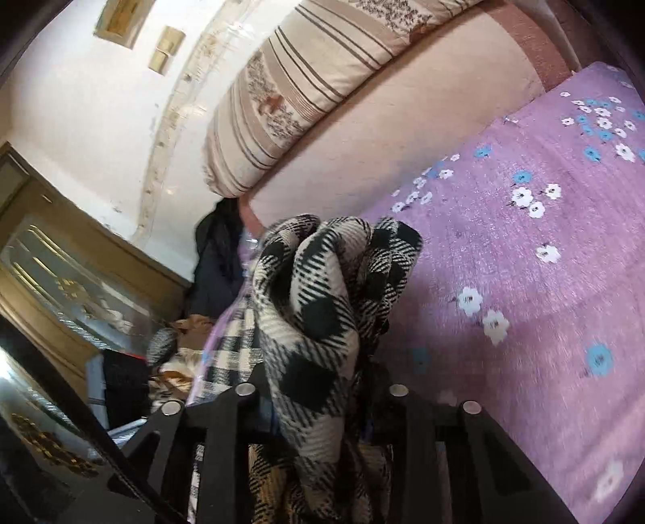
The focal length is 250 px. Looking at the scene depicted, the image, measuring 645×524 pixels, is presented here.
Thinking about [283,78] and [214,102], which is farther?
[214,102]

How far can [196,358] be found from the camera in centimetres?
63.0

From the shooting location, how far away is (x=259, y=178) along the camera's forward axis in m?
0.502

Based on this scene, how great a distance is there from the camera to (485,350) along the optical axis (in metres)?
0.152

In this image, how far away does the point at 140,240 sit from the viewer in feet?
3.747

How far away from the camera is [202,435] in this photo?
0.211 feet

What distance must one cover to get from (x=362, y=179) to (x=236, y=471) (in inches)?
18.05

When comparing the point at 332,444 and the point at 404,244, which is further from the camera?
the point at 404,244

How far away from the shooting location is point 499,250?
0.182 meters

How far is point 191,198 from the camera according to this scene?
0.915 m

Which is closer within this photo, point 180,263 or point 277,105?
point 277,105

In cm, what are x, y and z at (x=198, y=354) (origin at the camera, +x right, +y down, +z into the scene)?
(-35.2, 22.9, 63.9)

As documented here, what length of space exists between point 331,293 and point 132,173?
1.224 m

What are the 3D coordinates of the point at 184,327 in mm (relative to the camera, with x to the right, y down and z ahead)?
(-436, 163, 708)

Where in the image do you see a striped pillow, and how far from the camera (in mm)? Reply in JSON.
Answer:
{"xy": [302, 81], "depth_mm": 341}

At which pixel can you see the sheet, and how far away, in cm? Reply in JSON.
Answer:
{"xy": [524, 241], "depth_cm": 16.3}

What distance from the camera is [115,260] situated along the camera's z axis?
40.32 inches

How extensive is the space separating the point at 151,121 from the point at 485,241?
1.031 meters

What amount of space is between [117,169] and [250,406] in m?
1.289

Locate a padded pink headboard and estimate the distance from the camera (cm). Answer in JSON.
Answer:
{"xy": [383, 133], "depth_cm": 36.1}
